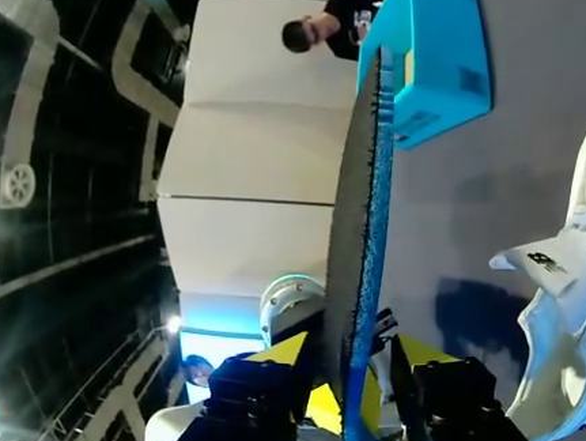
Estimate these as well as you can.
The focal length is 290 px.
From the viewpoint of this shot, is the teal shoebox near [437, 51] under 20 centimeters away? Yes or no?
No
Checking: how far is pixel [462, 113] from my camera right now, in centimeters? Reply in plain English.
Pixel [462, 113] is at a depth of 38.0 centimeters.
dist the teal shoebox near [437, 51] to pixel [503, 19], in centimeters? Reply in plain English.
The Euclidean distance from the teal shoebox near [437, 51] to pixel [503, 19] measures 13.9 centimeters.
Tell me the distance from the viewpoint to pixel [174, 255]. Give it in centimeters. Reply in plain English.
In camera coordinates, pixel [174, 255] has a depth of 186.3 centimeters.
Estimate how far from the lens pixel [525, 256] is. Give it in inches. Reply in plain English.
The depth of pixel [525, 256] is 4.4 inches.
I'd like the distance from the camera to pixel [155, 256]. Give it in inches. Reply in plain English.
From the viewpoint of this photo, pixel [155, 256] is 220.4 inches away.
